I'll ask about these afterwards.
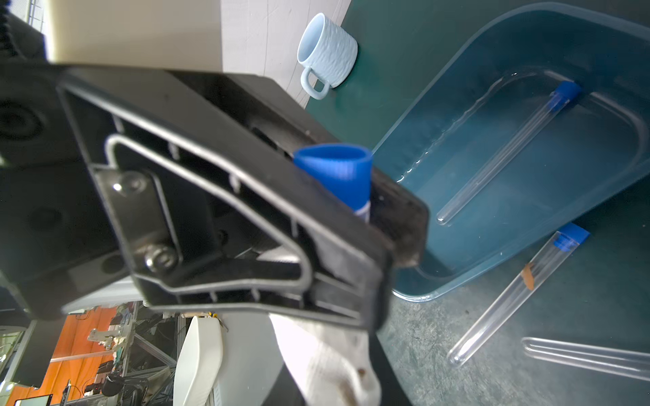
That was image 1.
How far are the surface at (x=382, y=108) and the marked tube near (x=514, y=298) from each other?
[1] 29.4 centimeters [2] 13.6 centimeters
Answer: 1
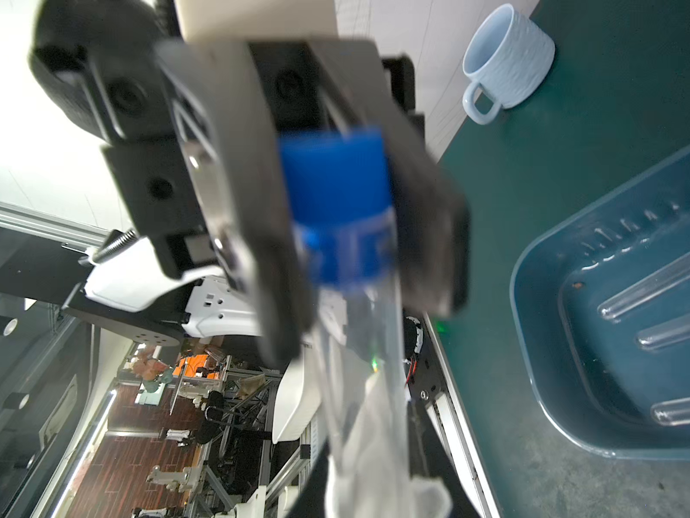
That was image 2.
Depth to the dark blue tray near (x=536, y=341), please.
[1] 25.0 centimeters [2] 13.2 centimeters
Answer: 1
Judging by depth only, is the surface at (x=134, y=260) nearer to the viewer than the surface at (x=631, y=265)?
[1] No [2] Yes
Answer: 1
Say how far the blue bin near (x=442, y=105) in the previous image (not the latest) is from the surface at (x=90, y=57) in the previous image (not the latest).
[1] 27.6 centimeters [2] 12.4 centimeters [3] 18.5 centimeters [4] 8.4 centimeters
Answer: 1
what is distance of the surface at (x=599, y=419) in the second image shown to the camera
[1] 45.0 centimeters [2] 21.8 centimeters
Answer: 2
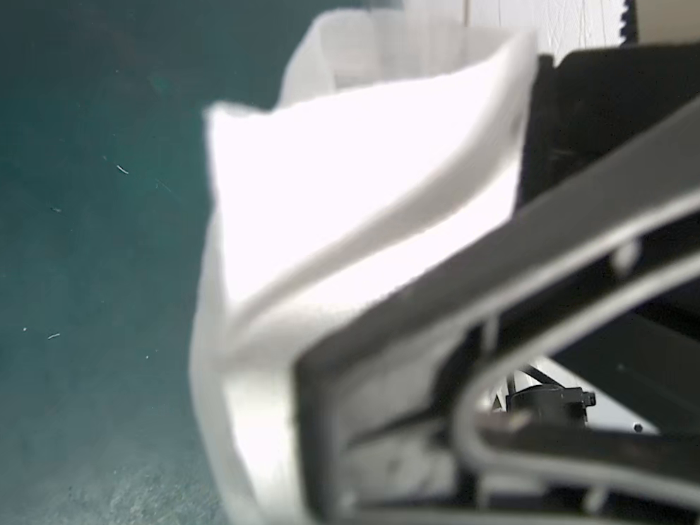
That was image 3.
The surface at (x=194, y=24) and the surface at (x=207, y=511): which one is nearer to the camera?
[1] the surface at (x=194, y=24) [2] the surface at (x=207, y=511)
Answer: 2
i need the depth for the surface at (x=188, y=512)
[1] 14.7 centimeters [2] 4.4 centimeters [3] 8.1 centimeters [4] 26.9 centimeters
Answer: 4
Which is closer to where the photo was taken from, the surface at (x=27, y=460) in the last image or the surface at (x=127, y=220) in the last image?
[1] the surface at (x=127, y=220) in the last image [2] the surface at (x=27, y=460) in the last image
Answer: 2
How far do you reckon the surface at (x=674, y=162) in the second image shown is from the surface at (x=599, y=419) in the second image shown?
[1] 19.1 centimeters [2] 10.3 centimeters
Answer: 1
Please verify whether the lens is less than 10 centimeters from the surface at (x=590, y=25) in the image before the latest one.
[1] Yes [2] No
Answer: 2
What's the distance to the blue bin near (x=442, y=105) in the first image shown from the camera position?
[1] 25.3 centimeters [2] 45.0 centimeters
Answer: 1
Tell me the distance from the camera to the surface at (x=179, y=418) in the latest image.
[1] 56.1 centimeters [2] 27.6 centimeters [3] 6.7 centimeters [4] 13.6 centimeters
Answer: 2
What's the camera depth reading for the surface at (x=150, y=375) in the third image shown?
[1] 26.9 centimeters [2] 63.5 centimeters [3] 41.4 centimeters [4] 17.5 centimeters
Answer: 1
